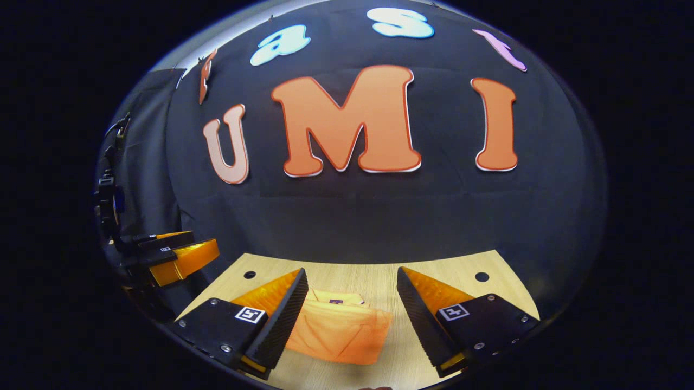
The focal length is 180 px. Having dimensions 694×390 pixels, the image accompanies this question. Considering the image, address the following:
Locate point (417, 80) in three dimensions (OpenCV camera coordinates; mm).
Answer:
(169, -329, 303)

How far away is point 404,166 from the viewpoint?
16.32 inches

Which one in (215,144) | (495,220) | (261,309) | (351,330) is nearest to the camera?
(261,309)

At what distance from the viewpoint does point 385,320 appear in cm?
34.5

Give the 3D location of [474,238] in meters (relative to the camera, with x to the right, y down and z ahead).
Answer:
(0.438, 0.151, 0.476)

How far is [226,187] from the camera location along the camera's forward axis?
1.839 feet

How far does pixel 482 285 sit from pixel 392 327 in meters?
0.324

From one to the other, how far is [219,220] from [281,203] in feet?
1.084

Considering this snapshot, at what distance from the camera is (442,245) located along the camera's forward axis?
1.680 ft

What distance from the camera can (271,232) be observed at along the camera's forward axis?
62.0 centimetres

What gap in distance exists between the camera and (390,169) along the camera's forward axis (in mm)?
428

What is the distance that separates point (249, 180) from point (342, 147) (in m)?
0.345

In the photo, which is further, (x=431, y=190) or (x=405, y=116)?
(x=431, y=190)

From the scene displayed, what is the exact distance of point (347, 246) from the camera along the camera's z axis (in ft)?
1.916

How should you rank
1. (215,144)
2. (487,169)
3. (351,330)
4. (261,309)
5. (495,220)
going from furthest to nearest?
(215,144), (495,220), (487,169), (351,330), (261,309)

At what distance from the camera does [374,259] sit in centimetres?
59.3

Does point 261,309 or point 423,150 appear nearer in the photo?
point 261,309

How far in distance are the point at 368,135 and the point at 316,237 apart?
41.0cm

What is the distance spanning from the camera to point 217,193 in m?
0.564

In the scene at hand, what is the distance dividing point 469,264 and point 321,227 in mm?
564

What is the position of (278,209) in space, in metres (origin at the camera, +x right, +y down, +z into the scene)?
(-0.235, 0.037, 0.560)

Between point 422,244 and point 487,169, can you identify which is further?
point 422,244

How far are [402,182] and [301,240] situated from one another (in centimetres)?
41.7
